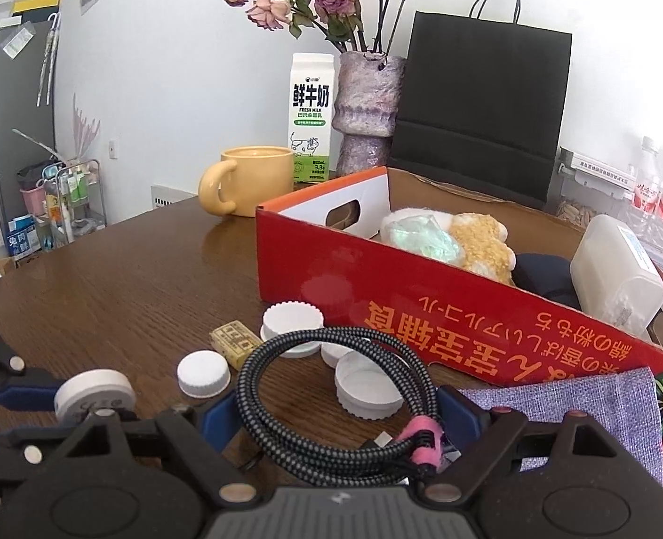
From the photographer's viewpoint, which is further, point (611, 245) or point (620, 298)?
point (611, 245)

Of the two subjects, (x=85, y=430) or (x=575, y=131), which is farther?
(x=575, y=131)

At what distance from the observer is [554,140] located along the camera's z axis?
392 millimetres

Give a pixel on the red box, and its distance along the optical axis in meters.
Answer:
[435, 311], 0.184 meters

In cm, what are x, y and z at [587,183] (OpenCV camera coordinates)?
(34.1, -12.7, 36.9)

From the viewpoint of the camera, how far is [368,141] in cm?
57.0

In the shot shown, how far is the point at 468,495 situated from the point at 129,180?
62.00 inches

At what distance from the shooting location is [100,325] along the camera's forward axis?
21.4 cm

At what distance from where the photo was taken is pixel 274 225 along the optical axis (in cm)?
22.0

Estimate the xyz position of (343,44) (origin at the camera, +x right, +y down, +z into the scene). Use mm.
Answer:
(17, -405, 534)

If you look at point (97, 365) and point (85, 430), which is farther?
point (97, 365)

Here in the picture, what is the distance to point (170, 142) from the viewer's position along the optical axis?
105.2cm

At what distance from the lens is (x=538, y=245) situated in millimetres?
337

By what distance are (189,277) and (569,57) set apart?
1.763ft

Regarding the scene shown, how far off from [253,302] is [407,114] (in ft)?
1.359

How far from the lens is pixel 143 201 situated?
1.266m

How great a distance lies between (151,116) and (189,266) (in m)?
1.087

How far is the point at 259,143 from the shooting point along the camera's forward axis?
843 mm
